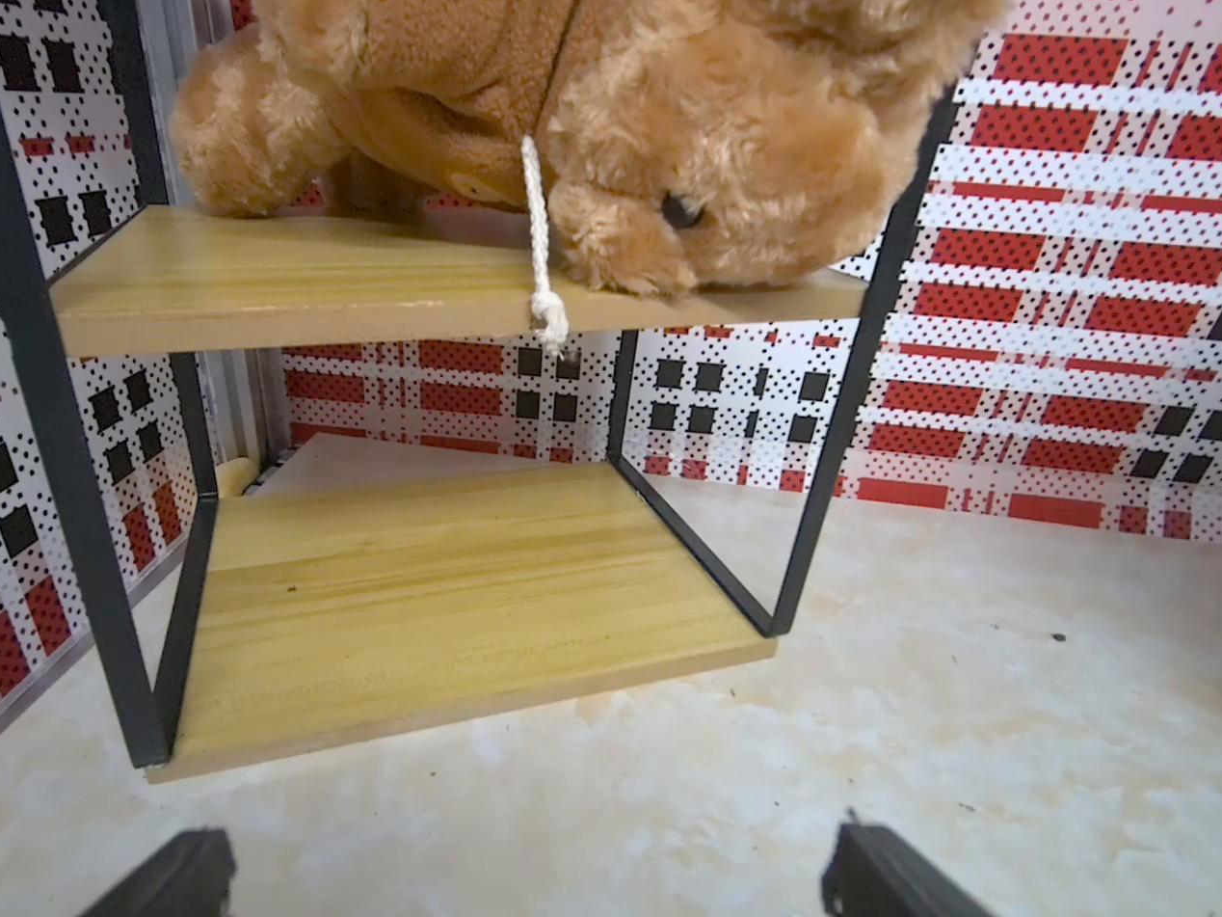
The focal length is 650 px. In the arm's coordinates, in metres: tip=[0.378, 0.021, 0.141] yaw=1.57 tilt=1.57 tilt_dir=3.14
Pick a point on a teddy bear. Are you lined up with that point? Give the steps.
Teddy bear: at (721, 68)
Where the gripper would land if it went straight down: below the picture
Gap right in the picture ≈ 0.048 m
Gap up in the picture ≈ 0.141 m
Picture right, in the arm's axes = (cos(yaw), sin(yaw)) = (cos(1.57), sin(1.57)) = (0.001, 1.000)
Picture up, in the arm's axes = (-sin(yaw), cos(yaw)) = (-1.000, 0.001)
Move = gap right × picture right + gap up × picture up = 0.048 × (0.001, 1.000) + 0.141 × (-1.000, 0.001) = (-0.141, 0.048) m
Goal = tip + move = (0.378, 0.021) + (-0.141, 0.048) = (0.237, 0.069) m
Distance to move = √((-0.141)² + 0.048²) = 0.149 m
Lined up (within 0.02 m)? 0.149 ≥ 0.02, so no
